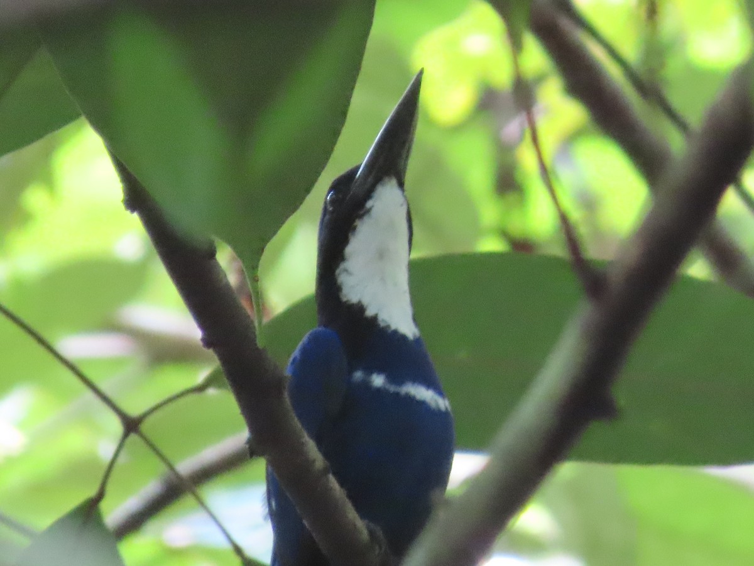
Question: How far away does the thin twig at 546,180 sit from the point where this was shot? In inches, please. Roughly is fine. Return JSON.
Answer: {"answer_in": 19}

